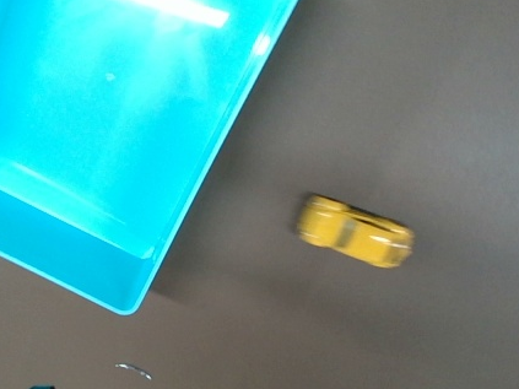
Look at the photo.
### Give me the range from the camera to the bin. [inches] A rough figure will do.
18 in from the camera.

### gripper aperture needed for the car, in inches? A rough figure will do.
About 2 in across.

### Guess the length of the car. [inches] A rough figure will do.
Around 4 in, longest side.

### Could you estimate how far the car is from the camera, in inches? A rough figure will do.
I'd say 18 in.

